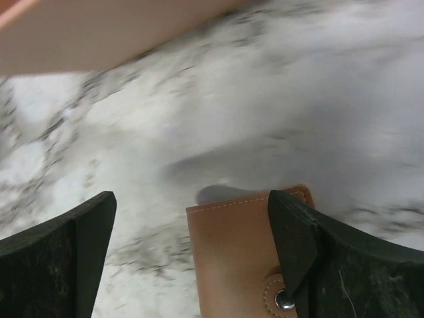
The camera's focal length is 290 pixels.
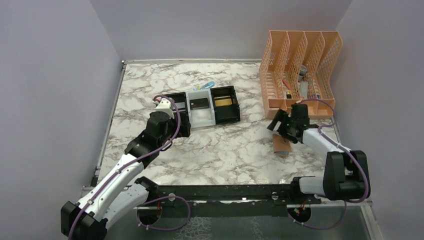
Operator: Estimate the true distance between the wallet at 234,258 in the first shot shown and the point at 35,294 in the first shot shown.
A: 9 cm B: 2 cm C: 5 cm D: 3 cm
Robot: A
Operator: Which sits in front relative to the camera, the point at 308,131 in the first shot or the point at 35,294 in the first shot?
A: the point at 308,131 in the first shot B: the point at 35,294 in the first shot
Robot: B
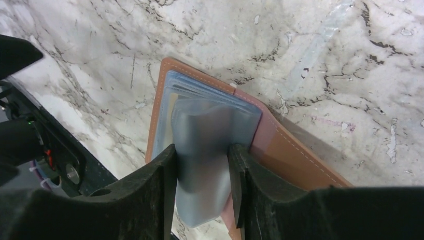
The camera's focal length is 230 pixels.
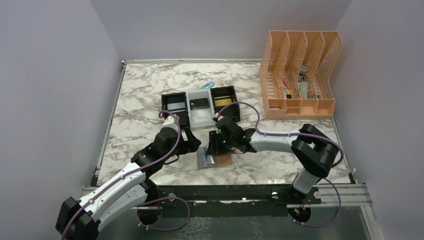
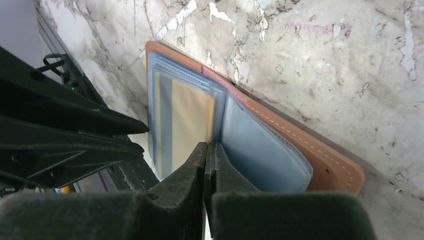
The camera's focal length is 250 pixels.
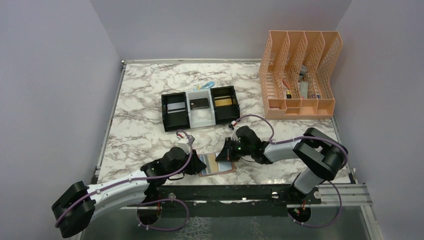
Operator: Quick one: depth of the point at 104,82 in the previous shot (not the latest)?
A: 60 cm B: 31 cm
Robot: B
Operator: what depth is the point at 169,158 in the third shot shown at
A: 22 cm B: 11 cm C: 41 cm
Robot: B
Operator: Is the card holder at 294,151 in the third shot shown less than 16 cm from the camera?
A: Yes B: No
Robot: A
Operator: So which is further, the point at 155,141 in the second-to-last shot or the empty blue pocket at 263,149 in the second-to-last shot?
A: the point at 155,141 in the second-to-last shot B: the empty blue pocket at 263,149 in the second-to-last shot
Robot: A
